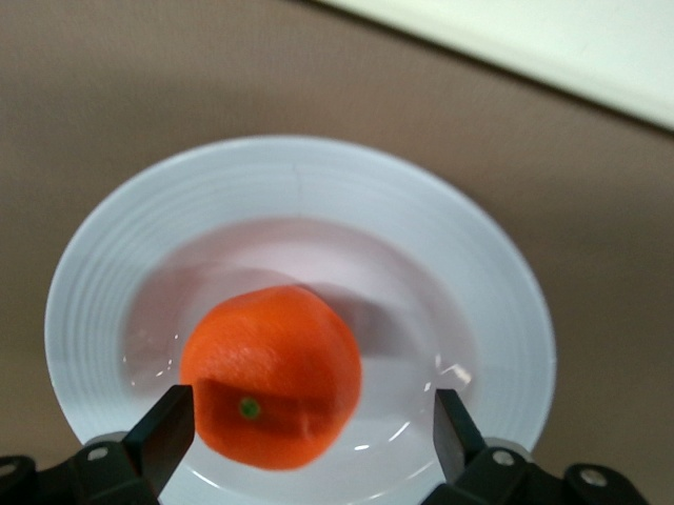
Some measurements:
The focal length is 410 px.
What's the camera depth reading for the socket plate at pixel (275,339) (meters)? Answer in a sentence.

I can't find the socket plate in this picture.

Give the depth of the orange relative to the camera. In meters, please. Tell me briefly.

Looks like 0.141 m.

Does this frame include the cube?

nope

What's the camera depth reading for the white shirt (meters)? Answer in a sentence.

This photo doesn't show any white shirt.

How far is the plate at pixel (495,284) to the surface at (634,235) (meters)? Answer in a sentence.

The distance is about 0.067 m.

